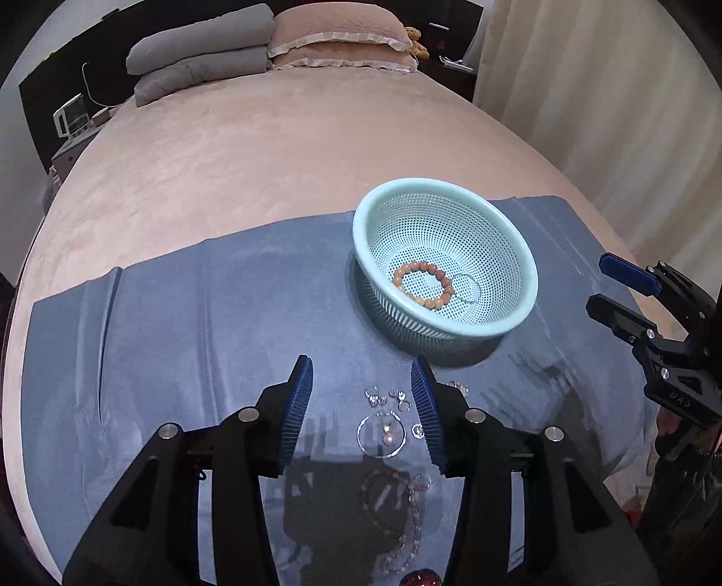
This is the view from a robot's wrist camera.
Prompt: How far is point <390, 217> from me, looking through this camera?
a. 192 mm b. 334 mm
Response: b.

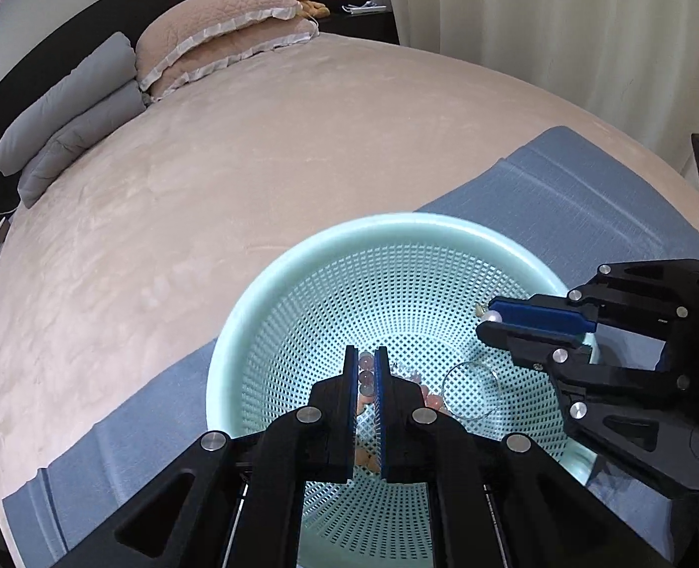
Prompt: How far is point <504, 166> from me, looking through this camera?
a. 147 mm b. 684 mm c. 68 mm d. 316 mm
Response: d.

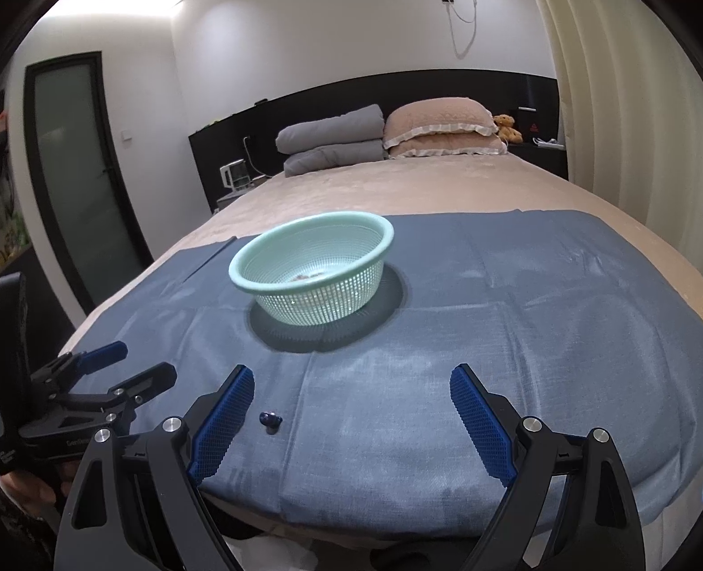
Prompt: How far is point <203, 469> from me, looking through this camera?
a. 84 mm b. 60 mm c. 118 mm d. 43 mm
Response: b.

